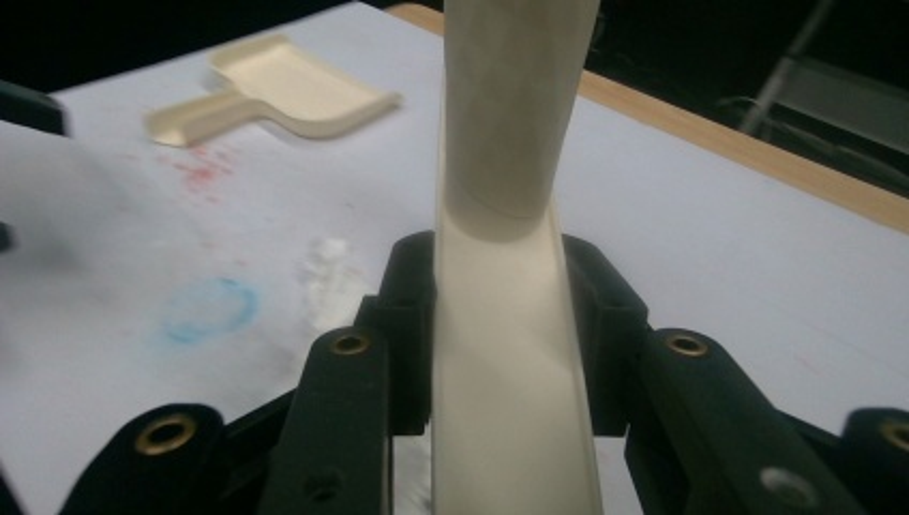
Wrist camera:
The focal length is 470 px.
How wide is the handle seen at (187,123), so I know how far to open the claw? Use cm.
Just about 3.1 centimetres.
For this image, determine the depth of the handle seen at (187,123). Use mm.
That's 354 millimetres.
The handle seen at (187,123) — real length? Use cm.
8.3 centimetres end to end.
